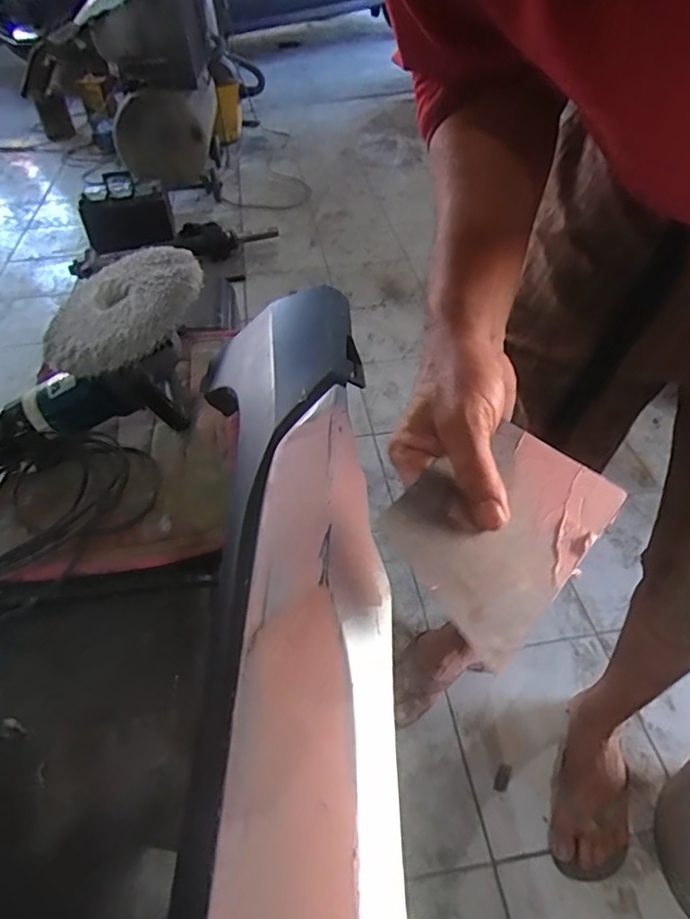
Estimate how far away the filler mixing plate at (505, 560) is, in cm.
32.1
